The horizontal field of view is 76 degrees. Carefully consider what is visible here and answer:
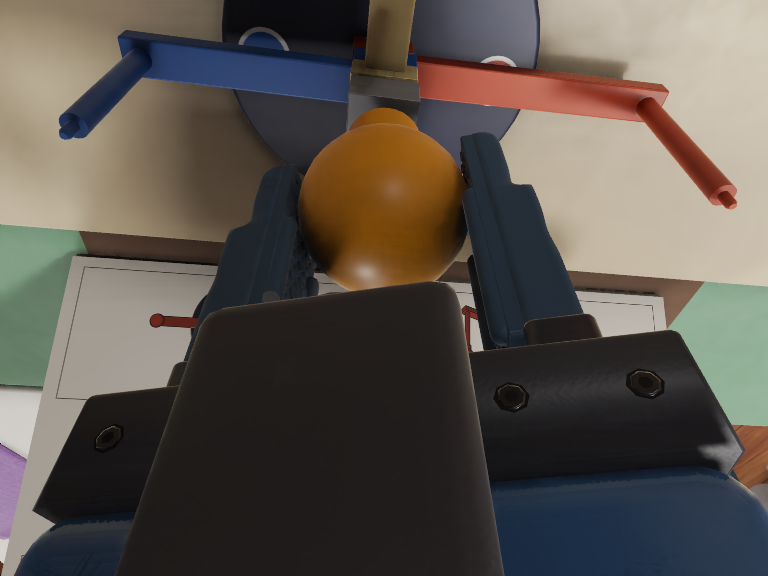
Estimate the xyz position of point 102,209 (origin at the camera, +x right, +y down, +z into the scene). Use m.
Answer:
(-0.173, -0.048, 0.302)

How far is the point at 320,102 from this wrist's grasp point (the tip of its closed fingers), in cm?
10.5

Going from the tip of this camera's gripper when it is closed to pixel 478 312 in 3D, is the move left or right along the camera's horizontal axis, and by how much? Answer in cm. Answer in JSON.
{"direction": "right", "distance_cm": 2.4}

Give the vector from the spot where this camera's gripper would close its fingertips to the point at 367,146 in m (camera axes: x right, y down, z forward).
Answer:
(-0.004, -0.004, -0.031)

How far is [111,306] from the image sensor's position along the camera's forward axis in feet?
1.072

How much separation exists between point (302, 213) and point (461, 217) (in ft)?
0.140

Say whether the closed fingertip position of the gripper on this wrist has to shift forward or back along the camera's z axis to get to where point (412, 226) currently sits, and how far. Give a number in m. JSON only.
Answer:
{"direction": "back", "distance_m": 0.034}

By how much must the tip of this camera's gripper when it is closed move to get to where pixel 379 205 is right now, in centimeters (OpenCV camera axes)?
(-0.1, 1.1, -3.6)

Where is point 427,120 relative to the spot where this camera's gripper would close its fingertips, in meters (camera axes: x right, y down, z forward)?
(0.021, -0.052, 0.089)

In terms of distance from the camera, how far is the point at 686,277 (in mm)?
347

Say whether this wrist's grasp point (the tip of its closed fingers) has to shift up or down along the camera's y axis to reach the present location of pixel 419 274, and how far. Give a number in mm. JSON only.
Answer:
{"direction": "down", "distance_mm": 28}

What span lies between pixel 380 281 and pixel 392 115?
63 mm

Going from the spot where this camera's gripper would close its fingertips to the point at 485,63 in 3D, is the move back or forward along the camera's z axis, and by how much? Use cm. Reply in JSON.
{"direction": "forward", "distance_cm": 6.9}

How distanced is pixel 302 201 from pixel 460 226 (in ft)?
0.141

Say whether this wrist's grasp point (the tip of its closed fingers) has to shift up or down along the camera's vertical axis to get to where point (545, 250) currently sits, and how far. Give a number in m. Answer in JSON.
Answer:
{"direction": "down", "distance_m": 0.024}

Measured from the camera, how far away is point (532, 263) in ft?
0.326

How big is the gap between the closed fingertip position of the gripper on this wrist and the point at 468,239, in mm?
175

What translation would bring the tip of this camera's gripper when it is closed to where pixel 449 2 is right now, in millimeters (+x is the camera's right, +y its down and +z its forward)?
(27, -89, 52)

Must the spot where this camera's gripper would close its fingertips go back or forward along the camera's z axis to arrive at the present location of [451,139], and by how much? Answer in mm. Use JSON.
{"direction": "forward", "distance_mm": 96}

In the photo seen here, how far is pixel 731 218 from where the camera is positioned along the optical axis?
1.019ft
